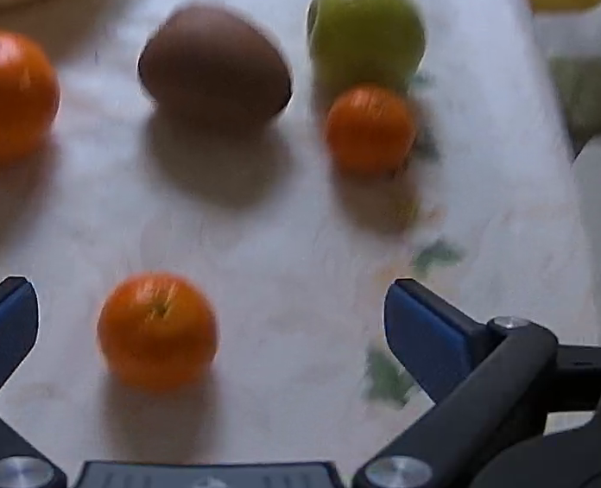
I'm trying to figure out if pixel (167, 456) or pixel (13, 237) is closer to the camera. Which?
A) pixel (13, 237) B) pixel (167, 456)
=> B
I'd like the distance from the camera to pixel (351, 254).
A) 14.4 cm B) 24.2 cm C) 5.1 cm D) 8.6 cm
=> B
How far is pixel (208, 408) from where the picture was taken?
A) 5.9 cm B) 10.8 cm C) 3.2 cm D) 20.1 cm
=> D
Which lies at a shorter distance from the camera: pixel (386, 180) or pixel (279, 420)?
A) pixel (386, 180) B) pixel (279, 420)
=> B
How far is pixel (386, 180) located from pixel (13, 237)?
A) 14.9 cm B) 26.8 cm
=> A
